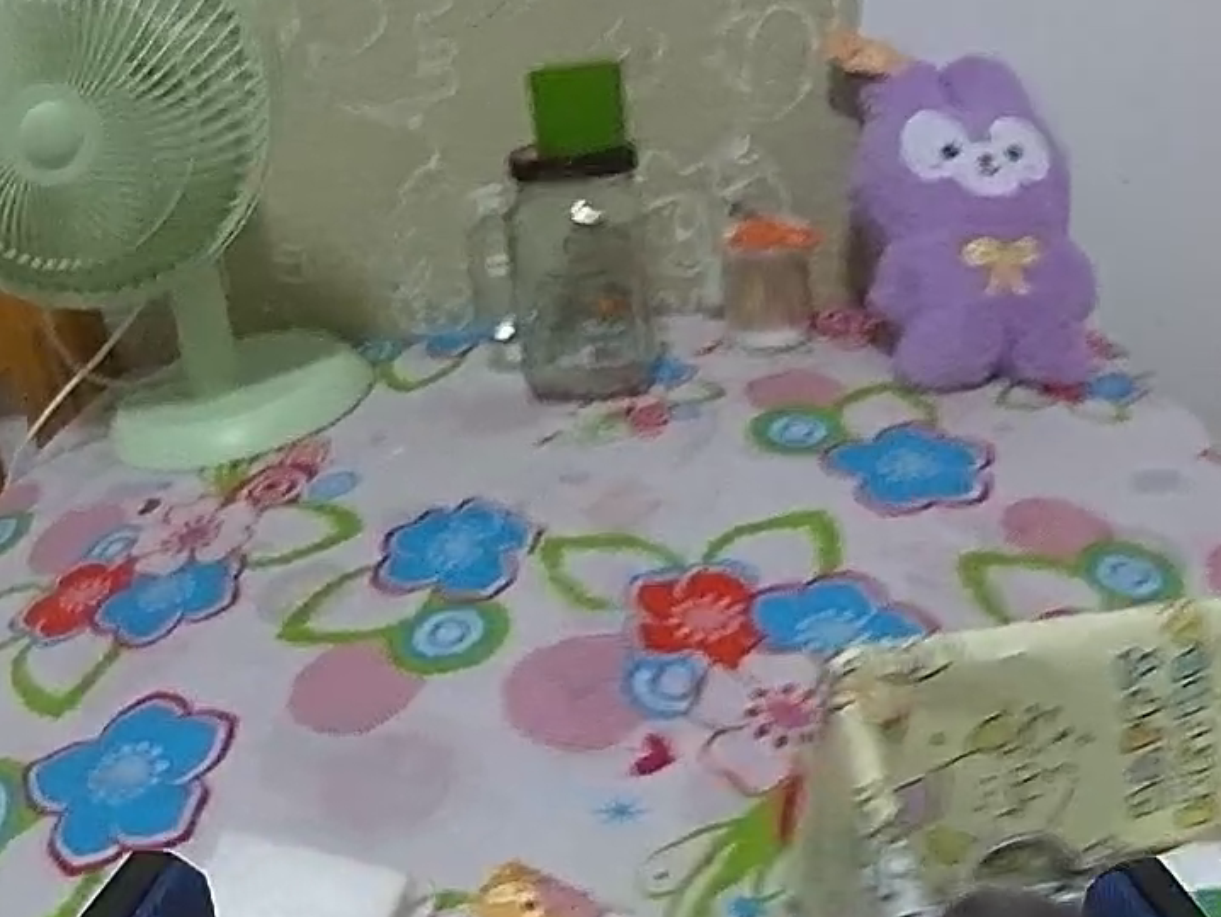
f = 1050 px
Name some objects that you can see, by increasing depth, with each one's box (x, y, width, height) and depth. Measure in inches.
- purple plush toy: [852, 56, 243, 335]; 21.5 in
- glass mason jar mug: [508, 145, 152, 255]; 22.0 in
- small orange-lidded jar: [723, 214, 98, 138]; 23.2 in

